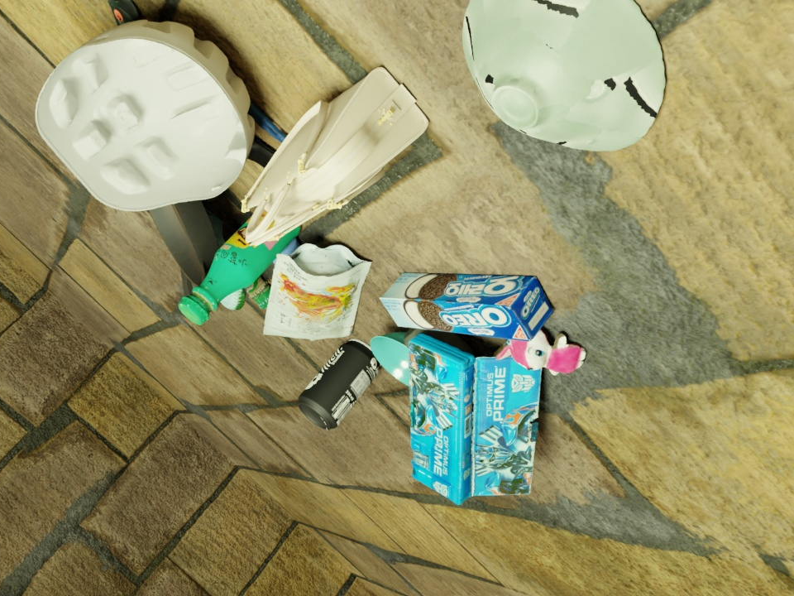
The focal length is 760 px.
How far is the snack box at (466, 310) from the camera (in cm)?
92.5
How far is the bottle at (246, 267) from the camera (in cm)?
107.3
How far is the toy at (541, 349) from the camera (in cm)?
89.7
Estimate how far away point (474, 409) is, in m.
0.979
